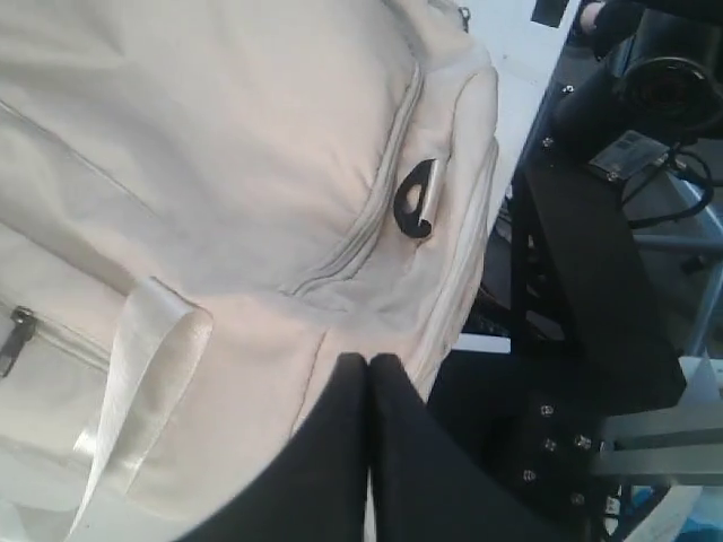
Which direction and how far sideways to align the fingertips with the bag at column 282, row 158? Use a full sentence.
The side-to-side move that centers the gripper on the bag at column 282, row 158 is 49 millimetres left.
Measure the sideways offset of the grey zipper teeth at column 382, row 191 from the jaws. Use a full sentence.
Lining my fingers up with the grey zipper teeth at column 382, row 191 takes a sideways move of 12 millimetres right.
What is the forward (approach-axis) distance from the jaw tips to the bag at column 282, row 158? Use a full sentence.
For the fingertips to be even with the bag at column 282, row 158, the arm must advance 236 millimetres.
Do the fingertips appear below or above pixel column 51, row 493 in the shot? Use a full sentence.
The fingertips appear above pixel column 51, row 493 in the shot.
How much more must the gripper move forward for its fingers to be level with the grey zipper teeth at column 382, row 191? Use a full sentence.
Along the tool axis, the grey zipper teeth at column 382, row 191 sits beyond the tool tip by 217 millimetres.
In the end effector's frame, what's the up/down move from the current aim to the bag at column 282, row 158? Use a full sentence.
In end-effector coordinates, the vertical delta from the gripper's pointing axis to the bag at column 282, row 158 is 3 millimetres up.
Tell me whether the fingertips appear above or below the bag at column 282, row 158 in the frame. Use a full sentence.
The fingertips appear below the bag at column 282, row 158 in the frame.
